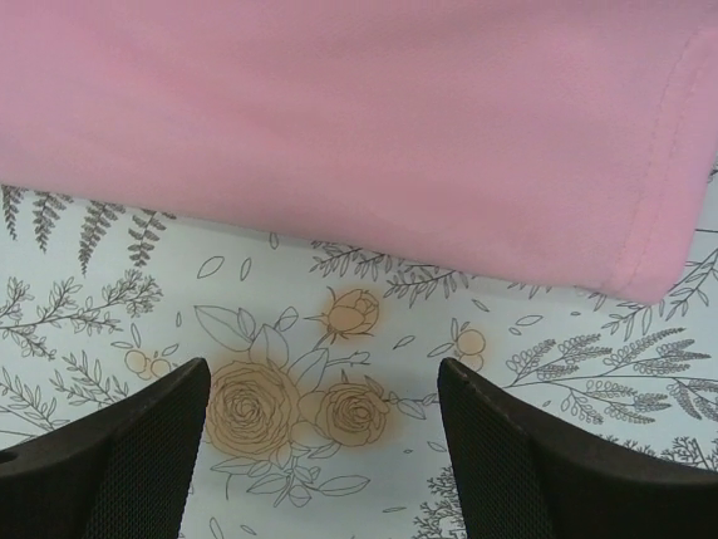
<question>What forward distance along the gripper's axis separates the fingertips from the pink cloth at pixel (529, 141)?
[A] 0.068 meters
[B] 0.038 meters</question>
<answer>[A] 0.068 meters</answer>
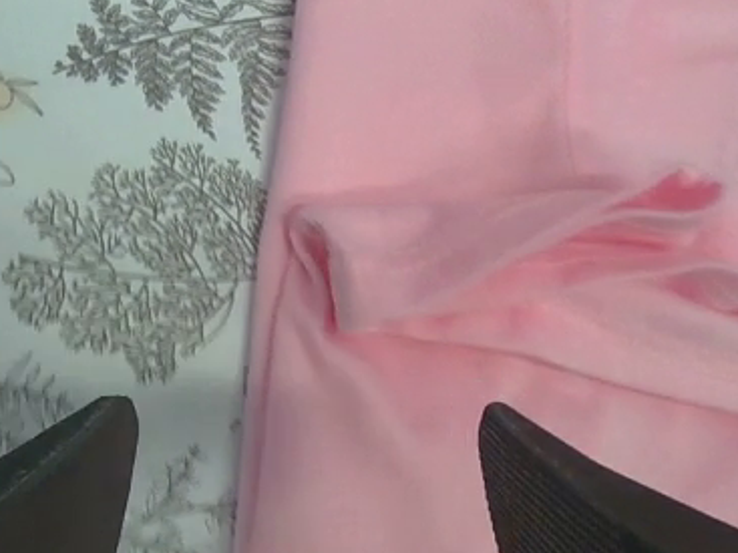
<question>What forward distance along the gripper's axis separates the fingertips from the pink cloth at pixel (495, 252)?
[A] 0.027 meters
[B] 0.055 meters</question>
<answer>[B] 0.055 meters</answer>
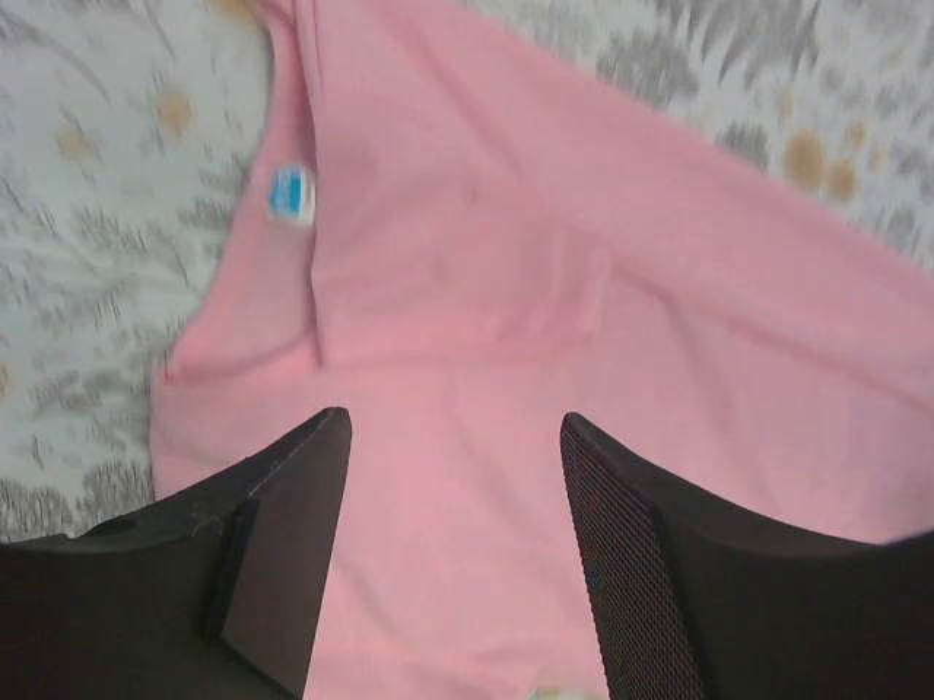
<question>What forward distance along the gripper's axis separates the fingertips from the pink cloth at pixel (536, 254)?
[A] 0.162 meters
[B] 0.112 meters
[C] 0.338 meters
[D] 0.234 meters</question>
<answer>[A] 0.162 meters</answer>
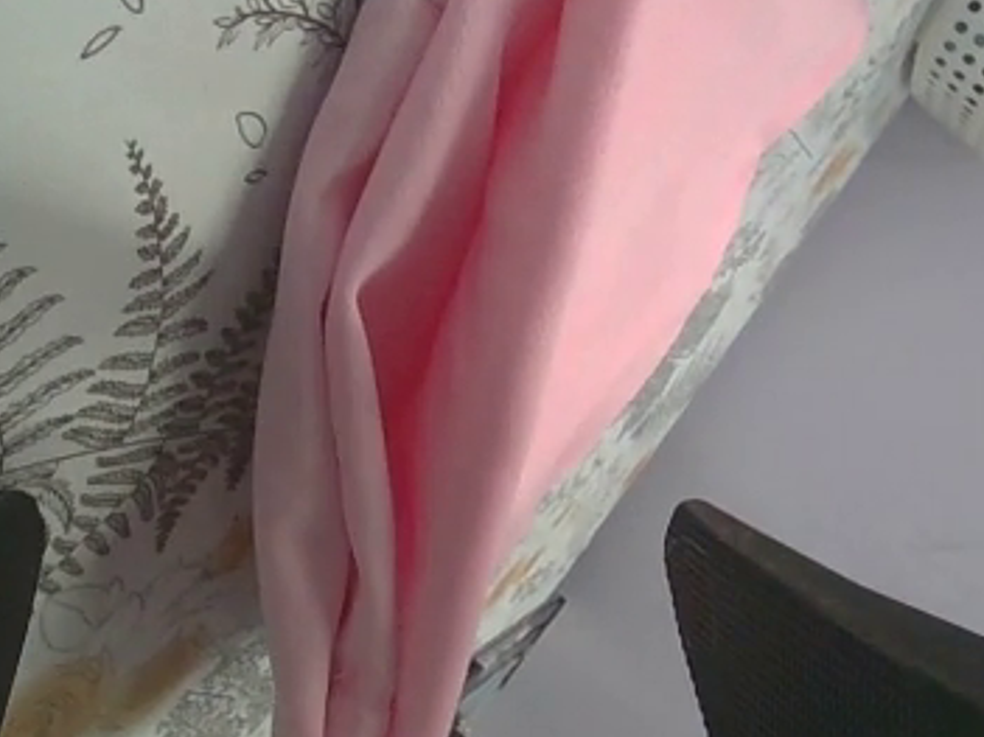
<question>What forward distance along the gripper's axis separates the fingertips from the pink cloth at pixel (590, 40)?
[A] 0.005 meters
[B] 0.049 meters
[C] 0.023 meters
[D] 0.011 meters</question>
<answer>[B] 0.049 meters</answer>
